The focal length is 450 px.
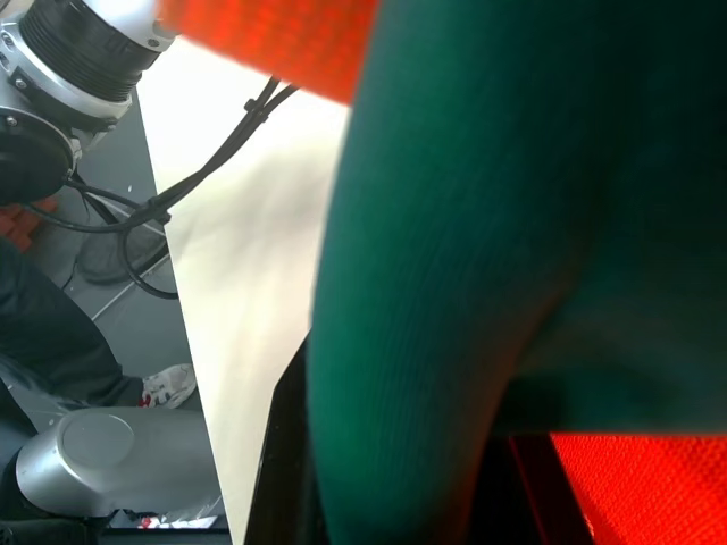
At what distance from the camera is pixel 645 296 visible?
0.06 meters

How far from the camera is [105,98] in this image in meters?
0.24

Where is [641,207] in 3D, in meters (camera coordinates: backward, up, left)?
(-0.052, 0.008, -0.033)

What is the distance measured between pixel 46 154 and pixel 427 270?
273mm

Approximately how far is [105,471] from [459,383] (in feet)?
1.21

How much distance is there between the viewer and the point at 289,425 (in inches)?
2.45

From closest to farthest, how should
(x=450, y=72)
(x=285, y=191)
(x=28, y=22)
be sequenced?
(x=450, y=72) → (x=28, y=22) → (x=285, y=191)

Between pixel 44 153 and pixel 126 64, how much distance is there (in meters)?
0.07

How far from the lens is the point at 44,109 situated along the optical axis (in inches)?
9.43

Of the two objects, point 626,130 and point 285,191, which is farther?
point 285,191

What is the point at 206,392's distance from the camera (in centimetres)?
23.8

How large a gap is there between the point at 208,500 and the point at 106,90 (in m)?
0.34

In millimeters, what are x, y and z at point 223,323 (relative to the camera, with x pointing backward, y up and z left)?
(-264, -30, 79)

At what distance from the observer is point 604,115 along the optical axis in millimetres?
47

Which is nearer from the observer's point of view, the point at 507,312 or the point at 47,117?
the point at 507,312

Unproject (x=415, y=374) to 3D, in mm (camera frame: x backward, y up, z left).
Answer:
(-51, -12, -7)

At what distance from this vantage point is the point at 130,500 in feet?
1.13

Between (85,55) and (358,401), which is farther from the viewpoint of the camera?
(85,55)

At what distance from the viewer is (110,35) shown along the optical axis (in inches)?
8.69

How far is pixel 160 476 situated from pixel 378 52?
0.40 metres

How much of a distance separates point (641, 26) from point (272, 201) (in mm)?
291

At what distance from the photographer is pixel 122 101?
0.25 metres

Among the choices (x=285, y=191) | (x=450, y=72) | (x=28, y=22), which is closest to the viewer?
(x=450, y=72)
